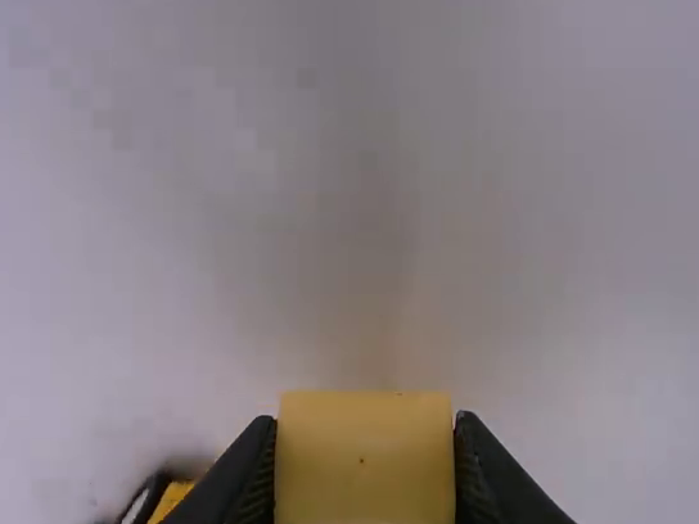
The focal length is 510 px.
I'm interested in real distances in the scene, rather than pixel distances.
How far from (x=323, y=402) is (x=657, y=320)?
7.4 centimetres

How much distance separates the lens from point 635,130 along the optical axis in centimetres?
8.8

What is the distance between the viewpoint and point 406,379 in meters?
0.126

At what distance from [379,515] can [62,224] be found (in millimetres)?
94

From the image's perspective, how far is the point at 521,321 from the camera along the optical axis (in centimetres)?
11.2

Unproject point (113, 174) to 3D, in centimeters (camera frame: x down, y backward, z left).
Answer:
(-1.9, -10.8, 5.0)

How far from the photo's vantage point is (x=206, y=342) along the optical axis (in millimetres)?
129

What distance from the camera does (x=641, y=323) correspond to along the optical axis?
108mm

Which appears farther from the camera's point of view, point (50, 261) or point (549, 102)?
point (50, 261)

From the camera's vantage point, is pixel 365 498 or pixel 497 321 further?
pixel 497 321

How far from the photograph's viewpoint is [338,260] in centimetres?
11.1

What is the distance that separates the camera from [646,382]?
116mm

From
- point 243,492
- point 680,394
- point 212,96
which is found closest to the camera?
point 243,492

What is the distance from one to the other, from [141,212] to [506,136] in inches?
3.09

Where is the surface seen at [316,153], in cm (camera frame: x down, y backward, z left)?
(-2.1, -9.9, 0.6)

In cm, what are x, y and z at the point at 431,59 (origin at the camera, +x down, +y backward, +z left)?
(-3.5, -8.7, -1.4)

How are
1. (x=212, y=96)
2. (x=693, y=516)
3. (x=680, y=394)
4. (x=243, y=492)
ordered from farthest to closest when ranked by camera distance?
(x=693, y=516), (x=680, y=394), (x=212, y=96), (x=243, y=492)

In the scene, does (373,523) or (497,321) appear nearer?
(373,523)

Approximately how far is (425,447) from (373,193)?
0.161 ft

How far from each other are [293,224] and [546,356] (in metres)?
0.066

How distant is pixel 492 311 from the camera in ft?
0.368

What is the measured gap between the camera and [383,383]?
5.02 inches
